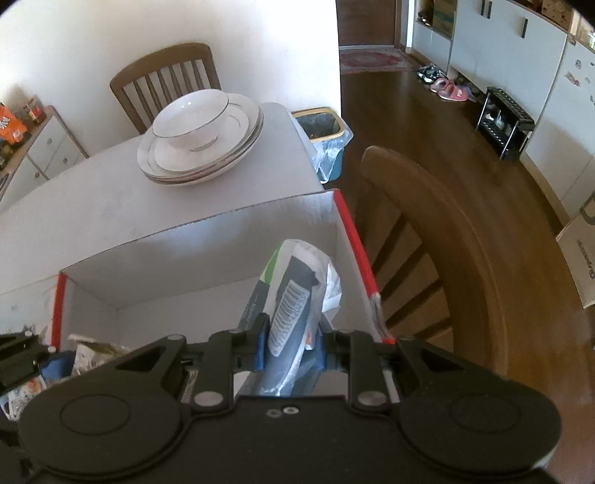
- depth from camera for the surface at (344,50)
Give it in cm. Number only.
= 210
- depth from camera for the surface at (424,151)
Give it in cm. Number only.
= 139
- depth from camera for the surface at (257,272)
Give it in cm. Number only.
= 29
